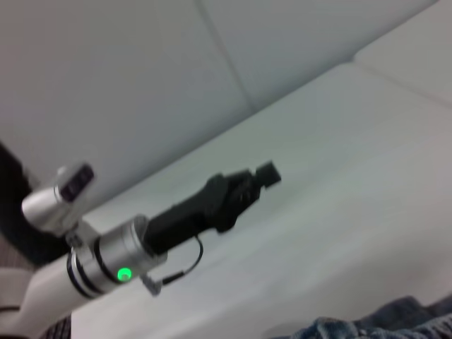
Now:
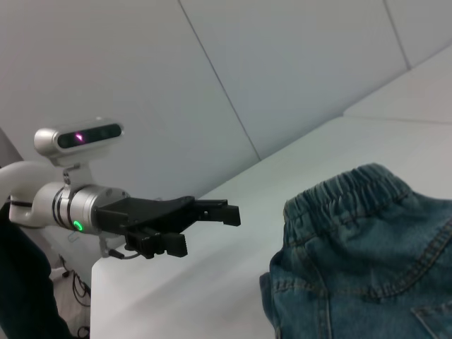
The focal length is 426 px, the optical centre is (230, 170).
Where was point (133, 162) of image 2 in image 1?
[104, 121]
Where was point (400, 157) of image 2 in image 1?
[409, 166]
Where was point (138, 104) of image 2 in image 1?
[104, 56]
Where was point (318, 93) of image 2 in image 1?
[321, 34]
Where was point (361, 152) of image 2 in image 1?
[364, 141]
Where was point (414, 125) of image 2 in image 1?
[429, 113]
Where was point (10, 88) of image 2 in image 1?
out of view
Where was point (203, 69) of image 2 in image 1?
[183, 10]
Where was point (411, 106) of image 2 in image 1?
[428, 75]
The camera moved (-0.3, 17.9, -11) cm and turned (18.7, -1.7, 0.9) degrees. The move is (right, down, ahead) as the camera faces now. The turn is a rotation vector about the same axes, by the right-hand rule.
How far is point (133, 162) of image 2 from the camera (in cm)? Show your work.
Match in image 1: (104, 121)
Lens distortion: small
With the camera's turn undone = (104, 121) rotated by (-18.7, 1.7, -0.9) degrees = (116, 263)
Shift in y = 263 - 162 = 101 px
Pixels from centre = 263 - 170 = 93 px
Depth = (focal length * move down - pixels from centre * move ahead) / shift = (426 * 17.9 - 93 * (-11)) / 101 = (7625.4 - (-1023)) / 101 = 8648.4 / 101 = 85.6 cm
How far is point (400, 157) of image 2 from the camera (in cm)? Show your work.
Match in image 1: (409, 166)
Lens distortion: small
With the camera's turn undone = (409, 166) rotated by (-18.7, 1.7, -0.9) degrees = (435, 307)
Shift in y = 307 - 157 = 150 px
Pixels from centre = 307 - 170 = 137 px
Depth = (focal length * move down - pixels from centre * move ahead) / shift = (426 * 17.9 - 137 * (-11)) / 150 = (7625.4 - (-1507)) / 150 = 9132.4 / 150 = 60.9 cm
